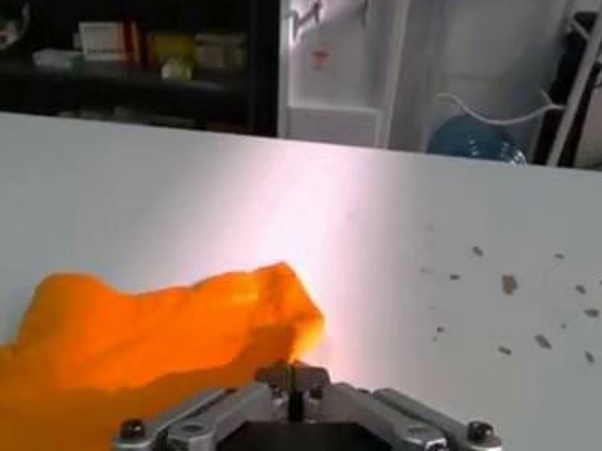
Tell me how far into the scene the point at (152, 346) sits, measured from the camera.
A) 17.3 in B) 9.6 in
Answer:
B
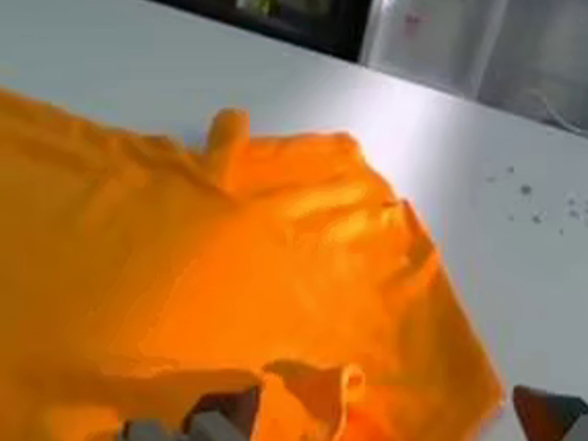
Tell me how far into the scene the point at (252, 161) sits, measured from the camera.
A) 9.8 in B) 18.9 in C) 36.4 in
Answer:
B
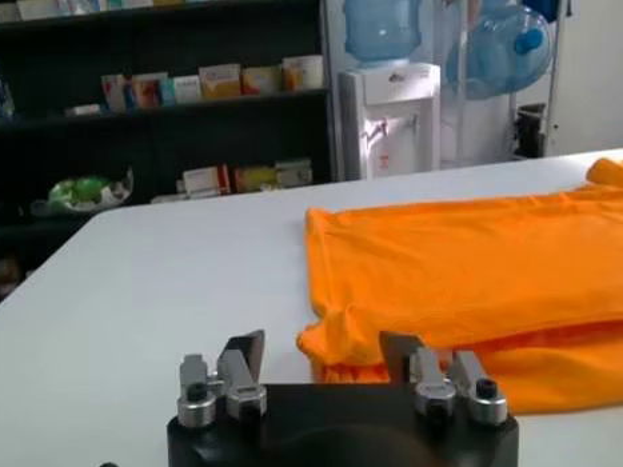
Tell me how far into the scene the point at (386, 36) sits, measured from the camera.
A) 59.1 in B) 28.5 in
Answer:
A
